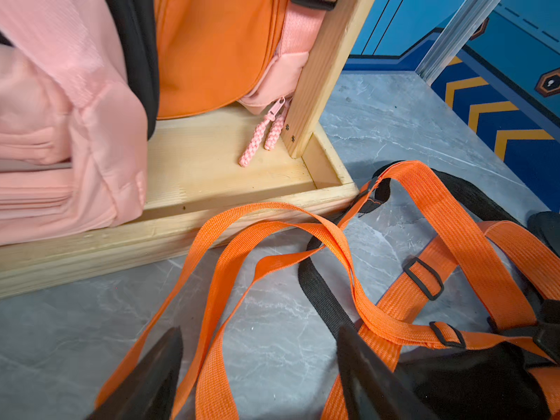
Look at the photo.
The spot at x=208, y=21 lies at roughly 20 cm from the camera.
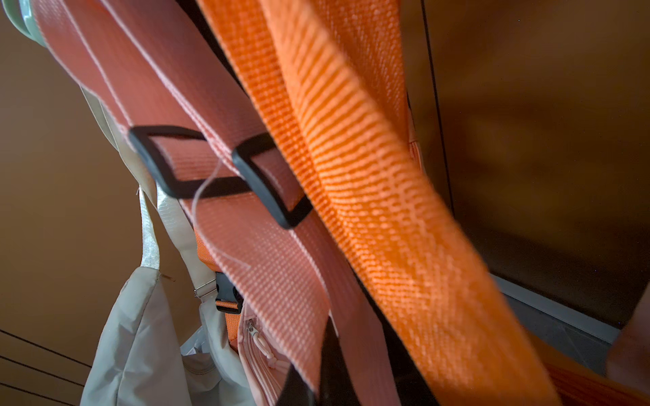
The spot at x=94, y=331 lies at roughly 47 cm from the camera.
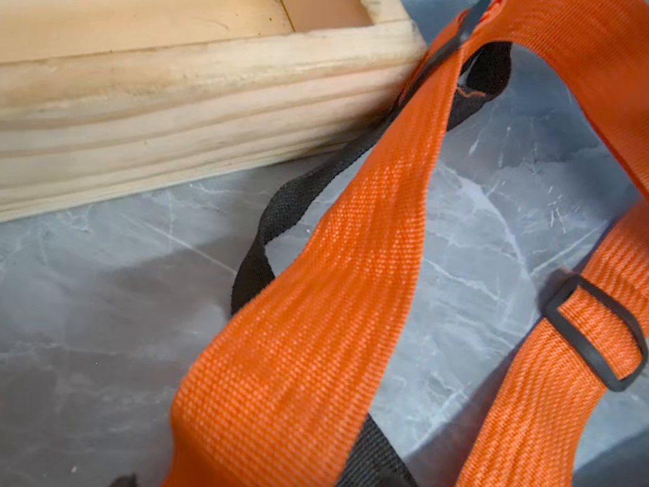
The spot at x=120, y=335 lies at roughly 14 cm from the camera.
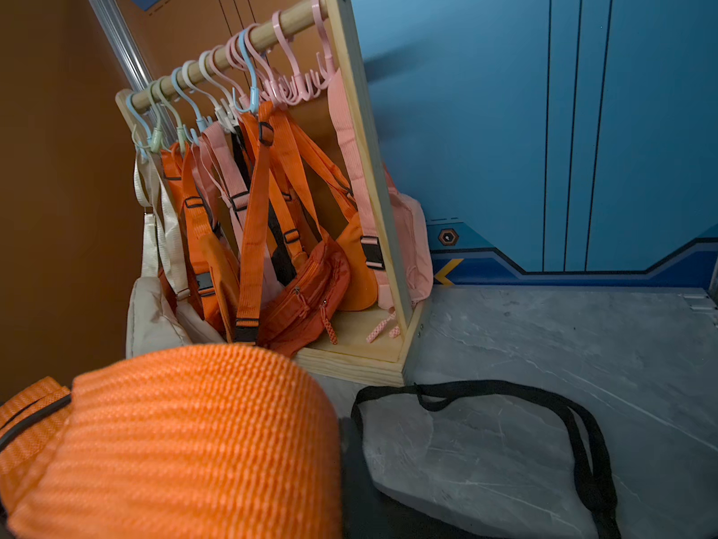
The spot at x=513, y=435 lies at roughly 45 cm from the camera.
